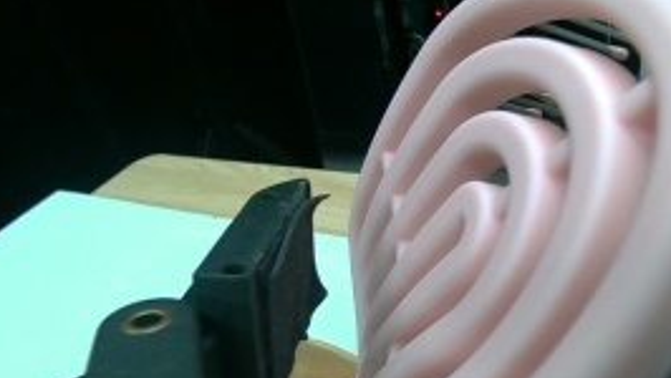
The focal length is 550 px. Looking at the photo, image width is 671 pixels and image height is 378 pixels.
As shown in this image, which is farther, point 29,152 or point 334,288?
point 29,152

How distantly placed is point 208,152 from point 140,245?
1159mm

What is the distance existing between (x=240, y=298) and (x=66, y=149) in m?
1.34

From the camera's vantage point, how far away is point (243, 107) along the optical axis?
1.55m

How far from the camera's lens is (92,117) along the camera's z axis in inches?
52.37

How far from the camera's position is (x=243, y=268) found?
0.09 m

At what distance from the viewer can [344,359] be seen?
189 mm

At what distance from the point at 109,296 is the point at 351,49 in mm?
1209

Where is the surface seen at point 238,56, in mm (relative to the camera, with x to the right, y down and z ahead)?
(-243, -339, 1463)

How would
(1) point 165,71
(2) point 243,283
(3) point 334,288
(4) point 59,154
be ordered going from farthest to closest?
(1) point 165,71, (4) point 59,154, (3) point 334,288, (2) point 243,283

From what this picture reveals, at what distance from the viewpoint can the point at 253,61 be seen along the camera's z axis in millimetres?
1448

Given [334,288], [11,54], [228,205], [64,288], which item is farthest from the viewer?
[11,54]

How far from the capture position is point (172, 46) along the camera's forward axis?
1.43m

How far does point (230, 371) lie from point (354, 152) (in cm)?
151.1

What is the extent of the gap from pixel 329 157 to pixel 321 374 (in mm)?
1318

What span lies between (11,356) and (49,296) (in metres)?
0.05

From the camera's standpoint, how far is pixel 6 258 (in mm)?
456

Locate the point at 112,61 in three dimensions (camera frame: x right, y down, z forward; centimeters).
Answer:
(-51.1, -29.4, 135.5)

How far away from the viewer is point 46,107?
4.079 ft

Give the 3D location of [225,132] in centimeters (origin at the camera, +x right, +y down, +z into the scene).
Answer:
(-28.6, -15.0, 152.0)

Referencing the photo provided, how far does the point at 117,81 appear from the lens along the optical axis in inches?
54.02

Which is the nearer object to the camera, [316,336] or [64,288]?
[316,336]

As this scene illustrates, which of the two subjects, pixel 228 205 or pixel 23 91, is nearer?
pixel 228 205
